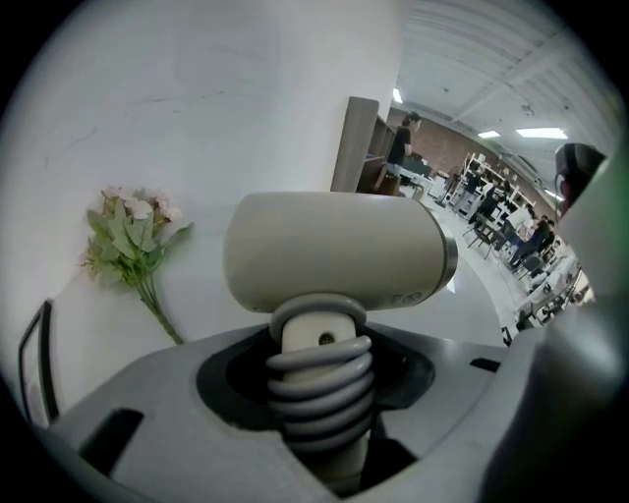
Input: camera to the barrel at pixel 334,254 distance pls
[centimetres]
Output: 7.6 centimetres
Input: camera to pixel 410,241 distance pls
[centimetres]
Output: 7.8 centimetres
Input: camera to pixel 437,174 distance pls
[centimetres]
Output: 339.8 centimetres
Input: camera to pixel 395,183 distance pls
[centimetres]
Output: 97.5 centimetres
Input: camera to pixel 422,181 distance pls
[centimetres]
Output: 264.0 centimetres
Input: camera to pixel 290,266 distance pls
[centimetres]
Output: 7.5 centimetres
